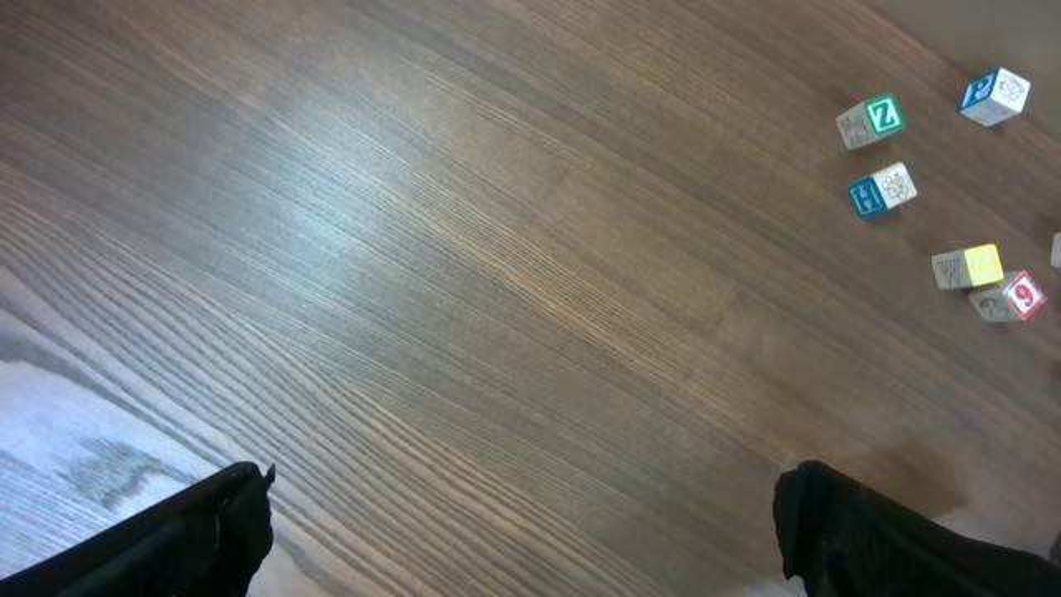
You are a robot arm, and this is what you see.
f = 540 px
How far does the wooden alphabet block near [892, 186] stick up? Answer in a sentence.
It's 3.1 centimetres tall.
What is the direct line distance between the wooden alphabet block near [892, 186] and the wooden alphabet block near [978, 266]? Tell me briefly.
About 9.5 centimetres apart.
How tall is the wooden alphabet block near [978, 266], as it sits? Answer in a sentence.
Its top is 3.2 centimetres up.
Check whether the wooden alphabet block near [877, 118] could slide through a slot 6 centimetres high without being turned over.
yes
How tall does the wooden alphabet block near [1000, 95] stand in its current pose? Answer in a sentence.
Its top is 2.9 centimetres up.
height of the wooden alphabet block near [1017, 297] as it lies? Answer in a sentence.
It's 3.2 centimetres tall.
